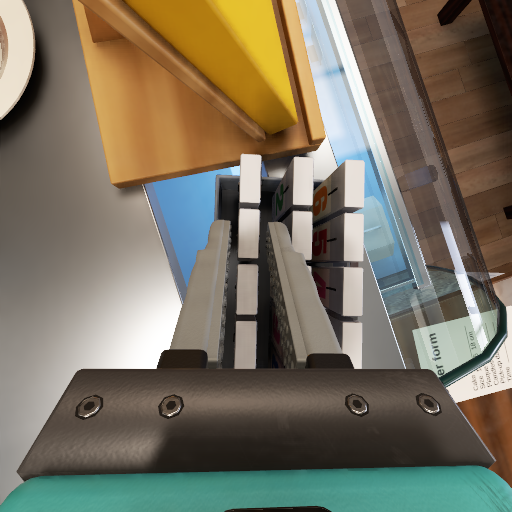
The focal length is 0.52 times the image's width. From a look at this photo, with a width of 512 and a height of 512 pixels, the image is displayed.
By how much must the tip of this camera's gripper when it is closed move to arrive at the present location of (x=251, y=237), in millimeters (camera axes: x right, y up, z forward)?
(2, -3, -14)

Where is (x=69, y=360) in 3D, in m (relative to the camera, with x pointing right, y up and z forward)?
(-0.161, -0.090, 0.239)

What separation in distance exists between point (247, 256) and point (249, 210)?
26mm

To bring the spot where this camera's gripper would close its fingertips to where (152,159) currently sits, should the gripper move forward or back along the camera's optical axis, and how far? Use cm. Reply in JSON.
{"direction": "forward", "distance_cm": 6.6}

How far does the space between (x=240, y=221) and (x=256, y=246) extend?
0.65 inches

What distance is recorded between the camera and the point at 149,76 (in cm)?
23.5

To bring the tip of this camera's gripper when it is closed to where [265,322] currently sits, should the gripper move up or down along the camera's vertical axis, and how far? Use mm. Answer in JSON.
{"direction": "down", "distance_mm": 73}

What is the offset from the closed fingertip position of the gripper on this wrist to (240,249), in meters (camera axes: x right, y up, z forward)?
(-0.004, -0.010, -0.015)

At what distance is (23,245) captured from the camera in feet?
0.784

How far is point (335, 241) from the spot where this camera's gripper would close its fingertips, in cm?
5.4

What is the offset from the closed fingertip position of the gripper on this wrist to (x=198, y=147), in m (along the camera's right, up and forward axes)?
(-0.045, 0.079, 0.069)

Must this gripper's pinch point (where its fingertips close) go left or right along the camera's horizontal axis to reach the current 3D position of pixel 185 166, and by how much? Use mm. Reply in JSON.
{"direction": "left", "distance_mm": 55}

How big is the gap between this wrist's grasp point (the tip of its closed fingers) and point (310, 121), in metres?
0.128

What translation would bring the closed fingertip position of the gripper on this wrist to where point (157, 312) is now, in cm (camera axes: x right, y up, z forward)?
(-8.3, -6.4, 7.7)

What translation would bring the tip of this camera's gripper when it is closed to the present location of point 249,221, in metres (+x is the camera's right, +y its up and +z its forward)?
(0.001, 0.006, -0.014)

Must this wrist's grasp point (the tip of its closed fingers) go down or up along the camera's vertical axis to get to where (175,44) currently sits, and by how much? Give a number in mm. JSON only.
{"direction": "up", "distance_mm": 82}

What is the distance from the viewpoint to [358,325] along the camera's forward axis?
156 mm

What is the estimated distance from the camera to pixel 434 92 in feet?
5.071

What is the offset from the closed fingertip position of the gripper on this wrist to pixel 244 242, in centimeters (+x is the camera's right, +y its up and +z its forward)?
(-0.2, -0.6, -1.5)
